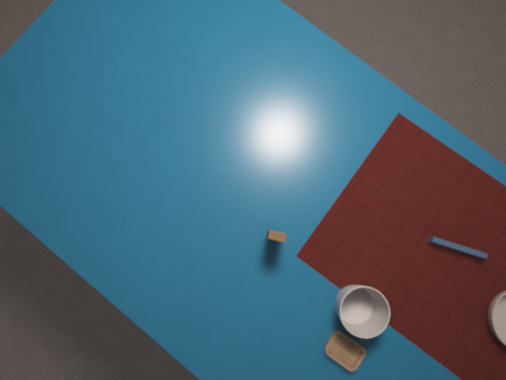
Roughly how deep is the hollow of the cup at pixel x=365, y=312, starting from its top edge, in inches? 3 inches
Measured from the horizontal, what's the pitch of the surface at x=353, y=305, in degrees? 0 degrees
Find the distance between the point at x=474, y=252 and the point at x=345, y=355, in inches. 13 inches
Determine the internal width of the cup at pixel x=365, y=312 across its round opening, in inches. 3 inches
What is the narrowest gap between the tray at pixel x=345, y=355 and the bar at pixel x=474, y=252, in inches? 10 inches
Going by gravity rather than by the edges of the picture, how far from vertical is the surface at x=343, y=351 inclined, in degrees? 90 degrees
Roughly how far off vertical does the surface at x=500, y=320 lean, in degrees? 90 degrees
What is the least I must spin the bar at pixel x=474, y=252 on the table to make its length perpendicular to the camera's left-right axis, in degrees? 68 degrees
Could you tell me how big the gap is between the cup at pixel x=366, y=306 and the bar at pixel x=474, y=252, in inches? 6 inches
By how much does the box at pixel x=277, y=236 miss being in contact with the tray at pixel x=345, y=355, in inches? 8 inches
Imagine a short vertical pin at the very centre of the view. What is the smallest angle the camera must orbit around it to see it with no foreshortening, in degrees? 82 degrees
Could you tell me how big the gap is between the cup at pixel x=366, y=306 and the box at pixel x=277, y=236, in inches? 6 inches
